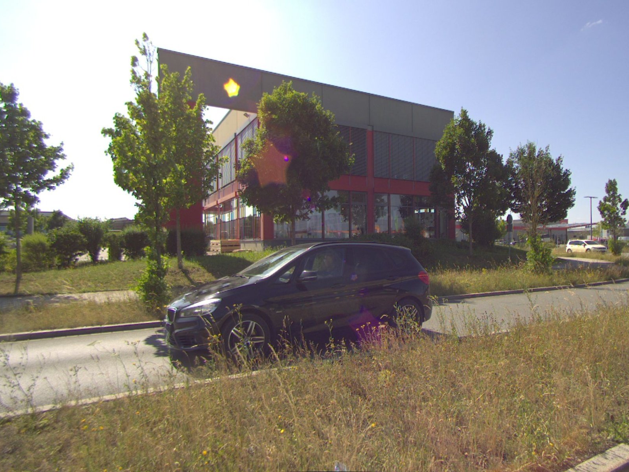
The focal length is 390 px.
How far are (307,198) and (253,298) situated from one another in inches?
541

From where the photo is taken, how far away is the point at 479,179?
22408mm

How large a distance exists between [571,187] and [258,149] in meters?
23.9

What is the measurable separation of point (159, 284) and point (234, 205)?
22.3 m

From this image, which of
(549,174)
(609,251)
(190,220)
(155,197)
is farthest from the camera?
(609,251)

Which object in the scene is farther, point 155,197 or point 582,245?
point 582,245

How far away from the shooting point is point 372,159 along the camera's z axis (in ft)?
95.5

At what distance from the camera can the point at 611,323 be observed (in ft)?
18.9

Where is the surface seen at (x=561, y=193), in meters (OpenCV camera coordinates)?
(17.58, -2.90, 26.75)

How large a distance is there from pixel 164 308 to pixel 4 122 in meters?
9.09

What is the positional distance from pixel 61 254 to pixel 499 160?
2375 centimetres

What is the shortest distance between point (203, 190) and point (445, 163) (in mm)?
15243

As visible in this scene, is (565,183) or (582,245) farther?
(582,245)

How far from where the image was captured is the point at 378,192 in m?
33.9

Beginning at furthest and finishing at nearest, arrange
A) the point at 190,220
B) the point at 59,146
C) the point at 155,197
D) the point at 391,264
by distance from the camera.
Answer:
the point at 190,220
the point at 59,146
the point at 155,197
the point at 391,264

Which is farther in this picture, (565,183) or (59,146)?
(565,183)

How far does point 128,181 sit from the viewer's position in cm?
883

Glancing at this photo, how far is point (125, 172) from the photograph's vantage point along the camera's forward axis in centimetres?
892

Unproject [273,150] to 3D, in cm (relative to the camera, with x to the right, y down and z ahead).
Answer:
(-167, -341, 1619)

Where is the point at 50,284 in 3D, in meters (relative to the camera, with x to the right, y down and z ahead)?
(-8.49, 1.50, 12.87)

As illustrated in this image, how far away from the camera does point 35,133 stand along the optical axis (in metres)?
13.5

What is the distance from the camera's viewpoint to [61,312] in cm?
862

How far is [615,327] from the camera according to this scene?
5.56 m
